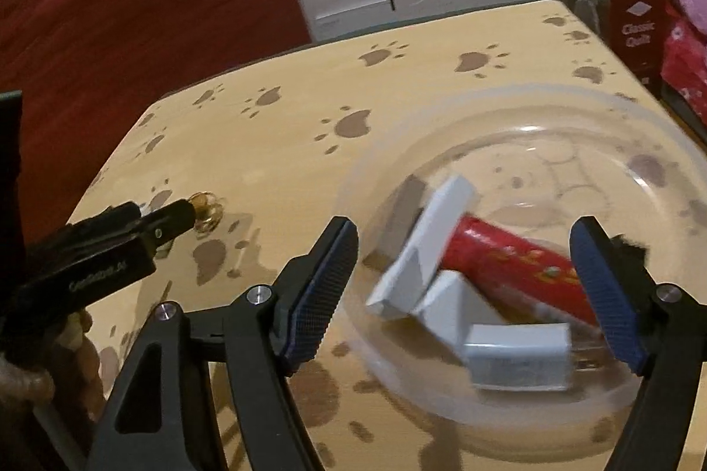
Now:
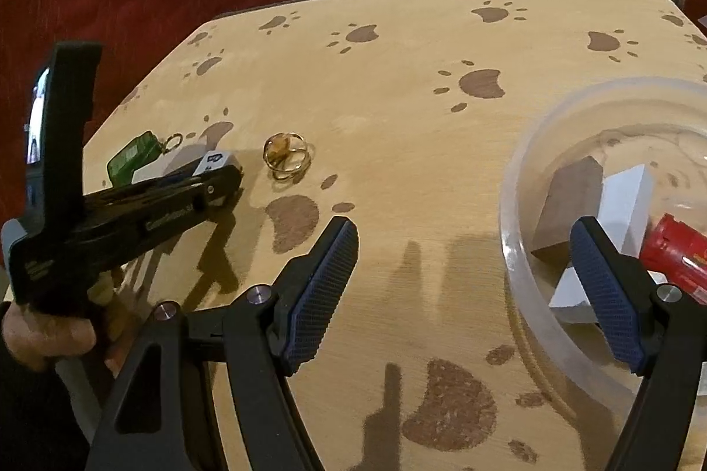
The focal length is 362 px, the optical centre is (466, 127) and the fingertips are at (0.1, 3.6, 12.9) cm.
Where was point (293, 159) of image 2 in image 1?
[211, 212]
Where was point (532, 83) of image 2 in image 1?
[395, 116]
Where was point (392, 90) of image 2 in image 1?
[284, 143]
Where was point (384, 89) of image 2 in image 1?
[278, 144]
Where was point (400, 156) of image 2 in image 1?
[284, 198]
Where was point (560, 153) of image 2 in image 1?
[408, 175]
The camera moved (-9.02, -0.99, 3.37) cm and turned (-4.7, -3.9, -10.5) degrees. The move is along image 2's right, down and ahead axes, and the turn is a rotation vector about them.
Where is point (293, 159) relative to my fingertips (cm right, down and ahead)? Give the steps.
Same point in image 1: (211, 212)
Lens distortion: too large to triangulate
Estimated depth ~ 24.1 cm
Right of the camera ~ -12.5 cm
Down from the camera ~ 2.4 cm
From the fingertips = (right, down, depth) - fingertips = (-12.5, 2.4, 24.1) - (0.1, 3.6, 12.9) = (-12.6, -1.2, 11.2) cm
Would closing now pinch that exact spot? no
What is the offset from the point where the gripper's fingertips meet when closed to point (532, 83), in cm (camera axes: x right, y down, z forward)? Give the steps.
Same point in image 1: (395, 116)
Lens distortion: small
Corrected for the turn = (395, 116) rotated by (4.7, 3.9, 10.5) degrees = (426, 76)
Disparity in x = 426 - 532 = -106 px
Pixels from centre = 426 - 466 = -40 px
Depth = (focal length * move right - pixels from centre * move ahead) / disparity = (362 * (-9.02) - (-40) * 3.37) / (-106) = (-3265.24 - (-134.8)) / (-106) = -3130.44 / (-106) = 29.5 cm
Right of the camera = (x - centre x) * depth / focal length = (532 - 466) * 29.5 / 362 = 5.4 cm
Down from the camera = (y - centre y) * depth / focal length = (83 - 127) * 29.5 / 362 = -3.6 cm
From the fingertips = (right, down, depth) - fingertips = (5.4, -3.6, 29.5) - (0.1, 3.6, 12.9) = (5.3, -7.2, 16.6) cm
Would closing now pinch that exact spot? no
